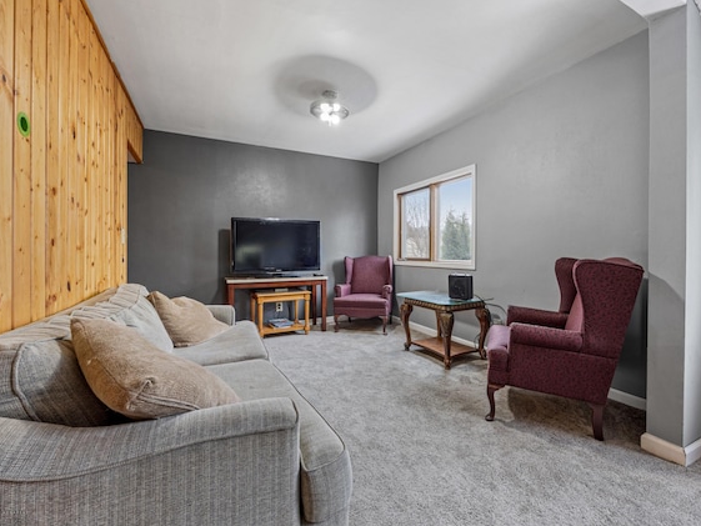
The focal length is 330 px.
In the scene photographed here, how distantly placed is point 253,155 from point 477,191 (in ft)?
9.73

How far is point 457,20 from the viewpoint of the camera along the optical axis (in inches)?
82.3

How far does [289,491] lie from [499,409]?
1.80m

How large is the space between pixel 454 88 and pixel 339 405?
2793 millimetres

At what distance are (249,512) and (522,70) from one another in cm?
327

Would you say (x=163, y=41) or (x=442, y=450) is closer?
(x=442, y=450)

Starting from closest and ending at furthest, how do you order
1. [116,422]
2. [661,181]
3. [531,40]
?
1. [116,422]
2. [661,181]
3. [531,40]

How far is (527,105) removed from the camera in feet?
9.56

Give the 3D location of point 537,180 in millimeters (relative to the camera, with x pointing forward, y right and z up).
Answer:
(2850, 1624, 714)

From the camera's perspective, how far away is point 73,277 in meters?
1.80

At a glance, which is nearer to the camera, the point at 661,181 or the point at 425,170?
the point at 661,181

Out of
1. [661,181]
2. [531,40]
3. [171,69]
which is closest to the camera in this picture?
[661,181]

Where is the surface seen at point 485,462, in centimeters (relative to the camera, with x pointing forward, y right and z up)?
(165, 68, -100)

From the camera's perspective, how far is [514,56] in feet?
8.07

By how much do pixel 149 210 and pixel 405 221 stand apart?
11.0 ft

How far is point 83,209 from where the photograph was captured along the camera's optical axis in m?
1.99

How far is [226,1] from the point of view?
1972 mm

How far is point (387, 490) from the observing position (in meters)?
1.46

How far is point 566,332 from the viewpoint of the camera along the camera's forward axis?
6.21 feet

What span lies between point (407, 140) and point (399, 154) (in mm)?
522

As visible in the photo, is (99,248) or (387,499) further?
(99,248)

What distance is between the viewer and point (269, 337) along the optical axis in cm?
416

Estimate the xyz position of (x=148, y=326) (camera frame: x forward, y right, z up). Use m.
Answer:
(1.66, -1.00, -0.32)
